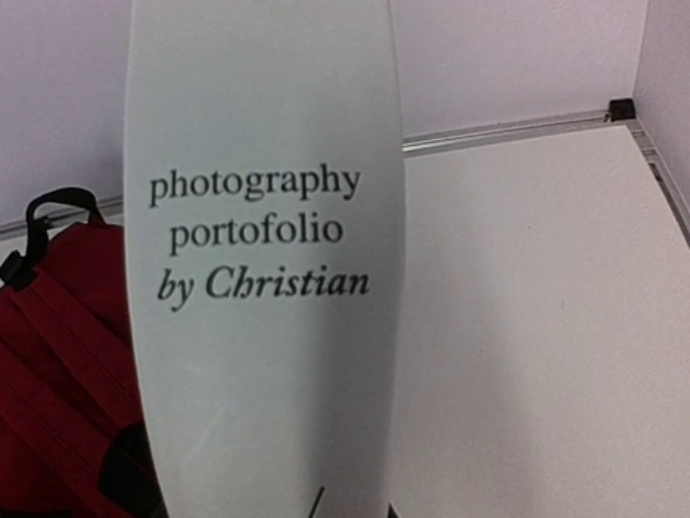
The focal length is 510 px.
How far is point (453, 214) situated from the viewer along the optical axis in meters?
0.476

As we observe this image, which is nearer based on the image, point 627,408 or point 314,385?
point 314,385

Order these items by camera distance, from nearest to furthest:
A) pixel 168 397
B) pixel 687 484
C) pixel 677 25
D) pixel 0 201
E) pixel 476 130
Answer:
1. pixel 168 397
2. pixel 687 484
3. pixel 677 25
4. pixel 476 130
5. pixel 0 201

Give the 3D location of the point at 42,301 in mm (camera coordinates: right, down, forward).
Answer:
(-255, 38, 376)

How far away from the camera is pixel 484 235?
45.4 centimetres

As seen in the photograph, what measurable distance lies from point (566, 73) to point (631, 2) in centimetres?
11.0

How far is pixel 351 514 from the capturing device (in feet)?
0.217

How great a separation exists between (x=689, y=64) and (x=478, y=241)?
270mm

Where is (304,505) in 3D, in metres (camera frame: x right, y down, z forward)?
(-0.005, 0.034, 0.065)

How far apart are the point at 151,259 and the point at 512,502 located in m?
0.340

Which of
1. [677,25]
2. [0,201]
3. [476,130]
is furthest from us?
[0,201]

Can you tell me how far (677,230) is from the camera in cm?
40.8

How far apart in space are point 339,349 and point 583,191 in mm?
461

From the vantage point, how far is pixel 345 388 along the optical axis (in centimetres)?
6.7

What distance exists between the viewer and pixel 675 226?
41.1 cm

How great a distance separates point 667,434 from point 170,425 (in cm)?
38.3

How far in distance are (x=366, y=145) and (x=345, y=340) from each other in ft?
0.088

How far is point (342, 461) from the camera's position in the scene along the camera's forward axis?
0.066 meters

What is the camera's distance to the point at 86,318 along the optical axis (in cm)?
35.2

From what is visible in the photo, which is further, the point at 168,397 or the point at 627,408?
the point at 627,408

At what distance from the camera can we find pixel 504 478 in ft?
1.084

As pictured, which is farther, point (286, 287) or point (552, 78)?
point (552, 78)

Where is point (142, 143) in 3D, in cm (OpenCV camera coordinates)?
(-2.8, -1.6, 6.5)
